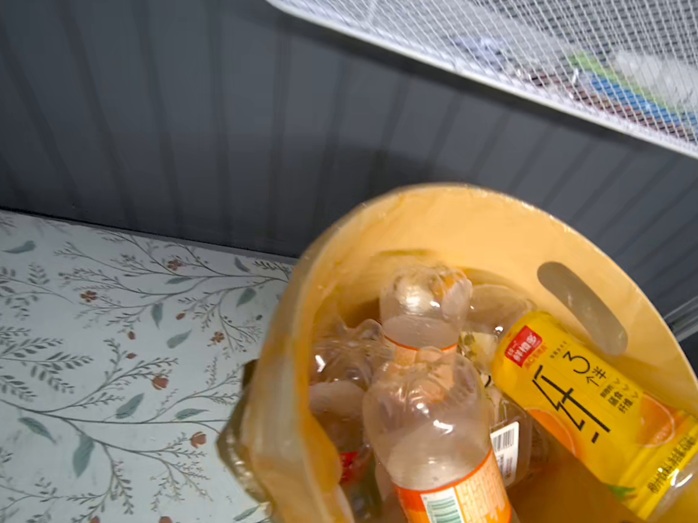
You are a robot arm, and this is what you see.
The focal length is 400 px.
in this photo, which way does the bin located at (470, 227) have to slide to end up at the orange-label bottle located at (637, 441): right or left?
right
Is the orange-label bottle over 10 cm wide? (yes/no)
no
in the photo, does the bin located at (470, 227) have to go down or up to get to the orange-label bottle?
down
